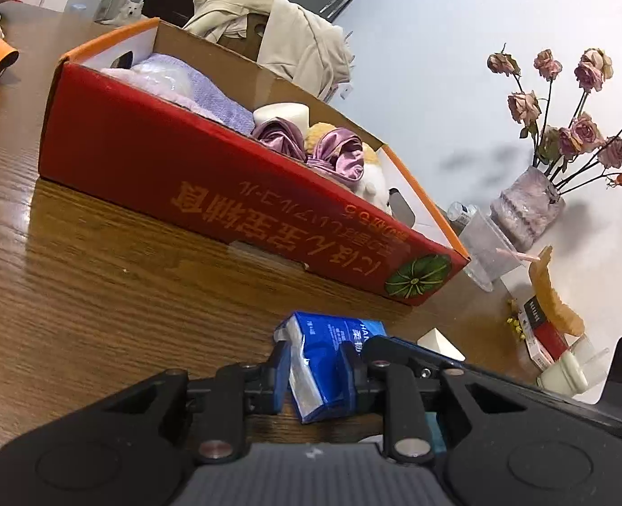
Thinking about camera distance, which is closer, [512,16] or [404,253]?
[404,253]

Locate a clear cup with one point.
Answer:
[483,247]

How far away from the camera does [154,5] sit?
293.9 cm

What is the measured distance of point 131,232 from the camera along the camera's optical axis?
16.3 cm

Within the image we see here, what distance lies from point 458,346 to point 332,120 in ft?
0.963

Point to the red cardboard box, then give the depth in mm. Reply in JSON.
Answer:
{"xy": [227, 200], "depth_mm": 181}

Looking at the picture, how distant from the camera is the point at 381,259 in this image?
0.792 feet

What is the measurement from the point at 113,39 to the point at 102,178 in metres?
0.104

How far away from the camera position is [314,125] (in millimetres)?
363

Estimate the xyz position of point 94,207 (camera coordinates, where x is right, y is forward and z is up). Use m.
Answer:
(-0.119, 0.157, 0.026)

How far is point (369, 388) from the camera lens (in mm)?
99

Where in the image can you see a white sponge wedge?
(441,344)

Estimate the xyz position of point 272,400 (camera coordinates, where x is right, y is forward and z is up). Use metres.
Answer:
(-0.012, 0.094, -0.044)

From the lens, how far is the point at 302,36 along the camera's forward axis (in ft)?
2.857

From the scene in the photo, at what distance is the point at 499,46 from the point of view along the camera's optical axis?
2.906 ft

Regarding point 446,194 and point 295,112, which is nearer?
point 295,112

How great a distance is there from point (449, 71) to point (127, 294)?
1.331 metres

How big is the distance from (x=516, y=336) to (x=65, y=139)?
62.0 cm

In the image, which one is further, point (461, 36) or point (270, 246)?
point (461, 36)

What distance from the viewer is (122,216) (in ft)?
0.542

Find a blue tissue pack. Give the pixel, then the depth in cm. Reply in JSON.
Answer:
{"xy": [321, 355], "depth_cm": 15.3}
